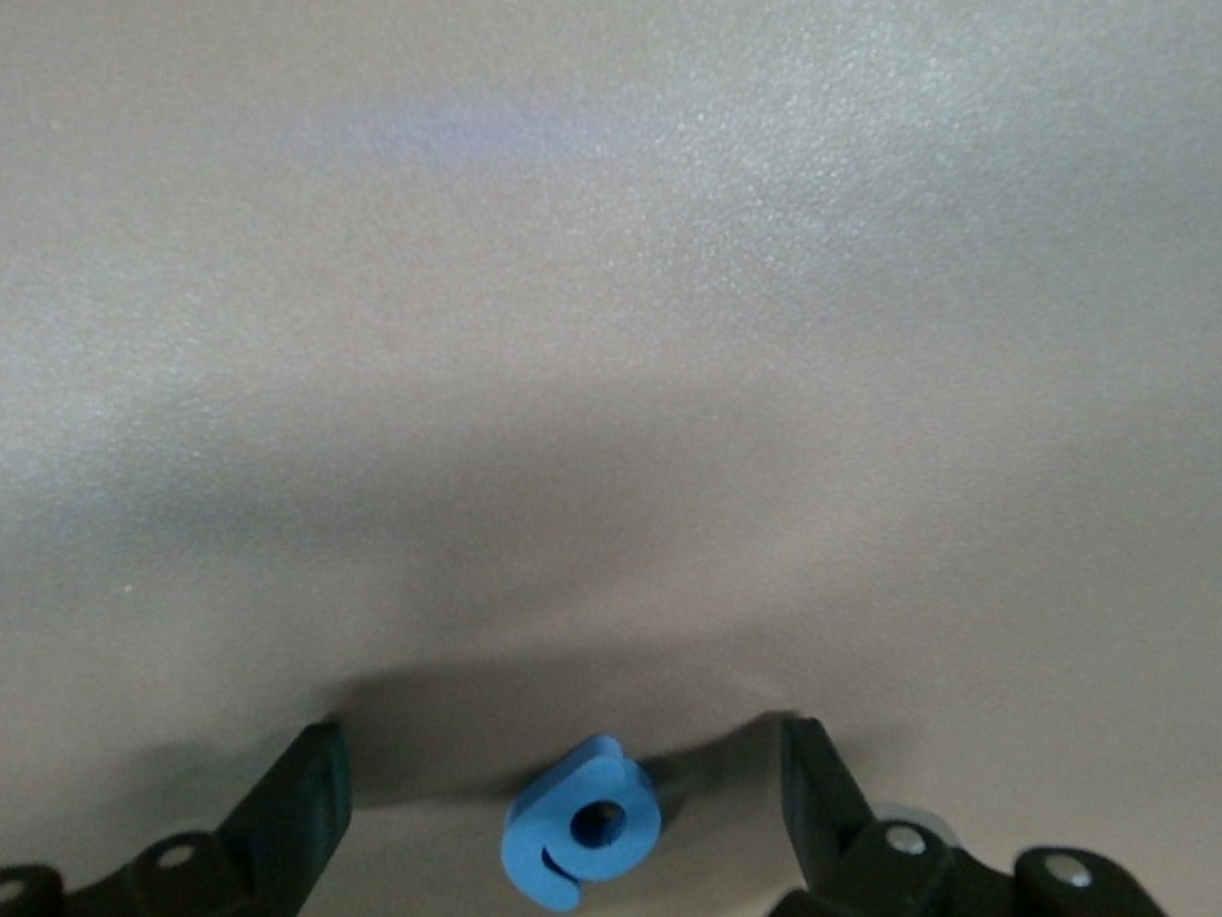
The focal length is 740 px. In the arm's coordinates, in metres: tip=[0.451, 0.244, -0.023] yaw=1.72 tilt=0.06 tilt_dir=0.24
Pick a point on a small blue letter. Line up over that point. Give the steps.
Small blue letter: pixel (583, 847)
Going straight down, the gripper lands at: (566, 730)
Error right in the image ≈ 0.004 m
Error up in the image ≈ -0.012 m
Image right, in the arm's axes = (cos(yaw), sin(yaw)) = (cos(1.72), sin(1.72)) = (-0.149, 0.989)
Image up, in the arm's axes = (-sin(yaw), cos(yaw)) = (-0.989, -0.149)
Move = error right * image right + error up * image up = 0.004 * (-0.149, 0.989) + (-0.012) * (-0.989, -0.149) = (0.011, 0.006) m
Target = tip + move = (0.451, 0.244) + (0.011, 0.006) = (0.462, 0.250) m
Distance to move = sqrt(0.011^2 + 0.006^2) = 0.013 m
Lined up before moving (within 0.02 m)? 0.013 < 0.02, so yes
